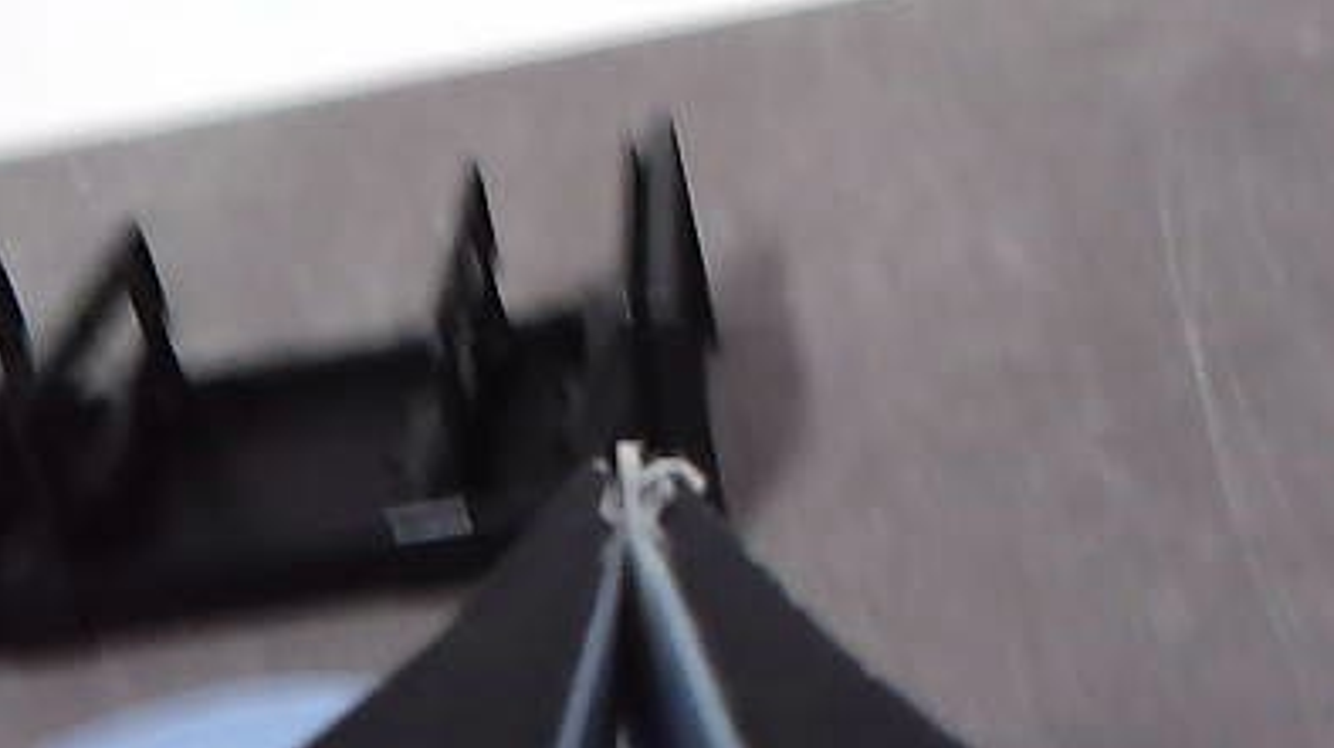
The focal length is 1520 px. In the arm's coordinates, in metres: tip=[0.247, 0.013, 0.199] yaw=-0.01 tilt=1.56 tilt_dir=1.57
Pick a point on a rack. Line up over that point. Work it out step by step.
Rack: at (113, 445)
Going straight down, the gripper lands: below the picture
Offset right in the picture ~ -0.193 m
Offset up in the picture ~ 0.298 m
Picture right, in the arm's axes = (cos(yaw), sin(yaw)) = (cos(-0.01), sin(-0.01)) = (1.000, -0.010)
Picture up, in the arm's axes = (-sin(yaw), cos(yaw)) = (0.010, 1.000)
Move = offset right * picture right + offset up * picture up = -0.193 * (1.000, -0.010) + 0.298 * (0.010, 1.000) = (-0.190, 0.300) m
Goal = tip + move = (0.247, 0.013) + (-0.190, 0.300) = (0.057, 0.313) m
Distance to move = sqrt((-0.190)**2 + 0.300**2) = 0.355 m
Lined up to begin with (within 0.02 m)? 0.355 >= 0.02, so no
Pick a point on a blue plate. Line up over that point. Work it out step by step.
Blue plate: at (225, 739)
Going straight down, the gripper lands: below the picture
Offset right in the picture ~ -0.133 m
Offset up in the picture ~ 0.181 m
Picture right, in the arm's axes = (cos(yaw), sin(yaw)) = (cos(-0.01), sin(-0.01)) = (1.000, -0.010)
Picture up, in the arm's axes = (-sin(yaw), cos(yaw)) = (0.010, 1.000)
Move = offset right * picture right + offset up * picture up = -0.133 * (1.000, -0.010) + 0.181 * (0.010, 1.000) = (-0.131, 0.182) m
Goal = tip + move = (0.247, 0.013) + (-0.131, 0.182) = (0.116, 0.195) m
Distance to move = sqrt((-0.131)**2 + 0.182**2) = 0.224 m
Lined up to begin with (within 0.02 m)? 0.224 >= 0.02, so no
